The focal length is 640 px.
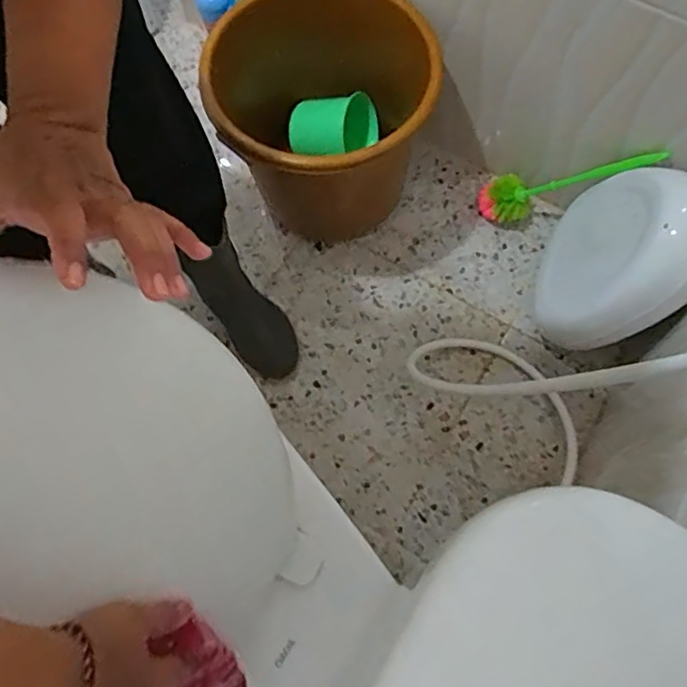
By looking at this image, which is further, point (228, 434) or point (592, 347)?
point (592, 347)

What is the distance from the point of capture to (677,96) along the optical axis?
792 millimetres

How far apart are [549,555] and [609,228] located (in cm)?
82.3

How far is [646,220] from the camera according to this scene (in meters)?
0.911

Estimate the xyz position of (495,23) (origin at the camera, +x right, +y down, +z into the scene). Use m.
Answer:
(0.225, -0.477, 0.898)

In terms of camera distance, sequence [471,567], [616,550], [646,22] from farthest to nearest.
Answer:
1. [646,22]
2. [471,567]
3. [616,550]

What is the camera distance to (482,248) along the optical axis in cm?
115.8

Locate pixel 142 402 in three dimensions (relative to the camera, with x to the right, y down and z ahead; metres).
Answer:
(-0.150, 0.042, 0.493)

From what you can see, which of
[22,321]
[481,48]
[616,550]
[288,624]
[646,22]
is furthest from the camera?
[481,48]

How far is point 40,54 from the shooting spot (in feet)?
1.178

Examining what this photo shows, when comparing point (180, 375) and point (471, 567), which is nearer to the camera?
point (471, 567)

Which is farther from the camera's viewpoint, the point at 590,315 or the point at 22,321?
the point at 590,315

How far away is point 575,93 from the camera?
92.5 centimetres

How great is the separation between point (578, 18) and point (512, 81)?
172mm

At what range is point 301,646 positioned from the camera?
610 millimetres

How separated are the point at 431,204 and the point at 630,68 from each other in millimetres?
446

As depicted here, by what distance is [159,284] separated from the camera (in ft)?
1.105

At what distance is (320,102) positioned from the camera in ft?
3.565

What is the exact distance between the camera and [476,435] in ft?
3.469

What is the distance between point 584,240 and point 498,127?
243mm

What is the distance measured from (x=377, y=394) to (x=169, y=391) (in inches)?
24.15

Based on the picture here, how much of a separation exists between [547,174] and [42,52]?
883 millimetres

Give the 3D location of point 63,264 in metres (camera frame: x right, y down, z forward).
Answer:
(-0.134, -0.039, 0.310)
